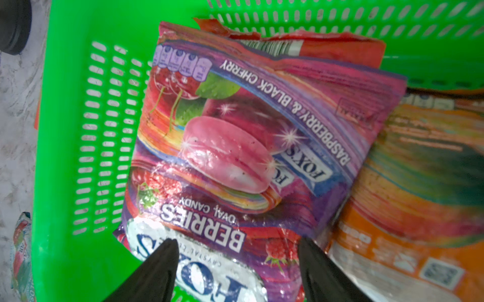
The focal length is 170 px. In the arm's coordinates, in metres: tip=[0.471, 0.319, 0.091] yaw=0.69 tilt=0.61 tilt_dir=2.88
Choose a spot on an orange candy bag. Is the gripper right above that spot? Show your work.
Orange candy bag: pixel (419, 182)
Spot straight below the gripper: (239, 247)
Error right in the image ~ 0.080 m
Error up in the image ~ 0.037 m
Image right, in the arm's axes = (cos(yaw), sin(yaw)) = (cos(0.69), sin(0.69)) = (0.771, 0.637)
Image up, in the arm's axes = (-sin(yaw), cos(yaw)) = (-0.637, 0.771)
Move = error right * image right + error up * image up = 0.080 * (0.771, 0.637) + 0.037 * (-0.637, 0.771) = (0.038, 0.079) m
Target = tip + move = (0.471, 0.319) + (0.038, 0.079) = (0.509, 0.398) m
Length of the move = sqrt(0.038**2 + 0.079**2) = 0.088 m
Lined up (within 0.02 m)? 0.088 >= 0.02, so no
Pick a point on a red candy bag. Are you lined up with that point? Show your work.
Red candy bag: pixel (340, 50)
Spot straight below the gripper: (239, 247)
Error right in the image ~ 0.052 m
Error up in the image ~ 0.099 m
Image right, in the arm's axes = (cos(yaw), sin(yaw)) = (cos(0.69), sin(0.69)) = (0.771, 0.637)
Image up, in the arm's axes = (-sin(yaw), cos(yaw)) = (-0.637, 0.771)
Move = error right * image right + error up * image up = 0.052 * (0.771, 0.637) + 0.099 * (-0.637, 0.771) = (-0.023, 0.109) m
Target = tip + move = (0.471, 0.319) + (-0.023, 0.109) = (0.448, 0.428) m
Length of the move = sqrt((-0.023)**2 + 0.109**2) = 0.111 m
Lined up (within 0.02 m)? 0.111 >= 0.02, so no
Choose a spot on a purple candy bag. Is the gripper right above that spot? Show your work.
Purple candy bag: pixel (235, 131)
Spot straight below the gripper: (239, 247)
Error right in the image ~ 0.003 m
Error up in the image ~ 0.059 m
Image right, in the arm's axes = (cos(yaw), sin(yaw)) = (cos(0.69), sin(0.69)) = (0.771, 0.637)
Image up, in the arm's axes = (-sin(yaw), cos(yaw)) = (-0.637, 0.771)
Move = error right * image right + error up * image up = 0.003 * (0.771, 0.637) + 0.059 * (-0.637, 0.771) = (-0.035, 0.047) m
Target = tip + move = (0.471, 0.319) + (-0.035, 0.047) = (0.436, 0.366) m
Length of the move = sqrt((-0.035)**2 + 0.047**2) = 0.059 m
Lined up (within 0.02 m)? 0.059 >= 0.02, so no
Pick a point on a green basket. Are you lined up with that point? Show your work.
Green basket: pixel (65, 131)
Spot straight below the gripper: (239, 247)
Error right in the image ~ -0.102 m
Error up in the image ~ 0.061 m
Image right, in the arm's axes = (cos(yaw), sin(yaw)) = (cos(0.69), sin(0.69)) = (0.771, 0.637)
Image up, in the arm's axes = (-sin(yaw), cos(yaw)) = (-0.637, 0.771)
Move = error right * image right + error up * image up = -0.102 * (0.771, 0.637) + 0.061 * (-0.637, 0.771) = (-0.117, -0.018) m
Target = tip + move = (0.471, 0.319) + (-0.117, -0.018) = (0.354, 0.301) m
Length of the move = sqrt((-0.117)**2 + (-0.018)**2) = 0.118 m
Lined up (within 0.02 m)? 0.118 >= 0.02, so no
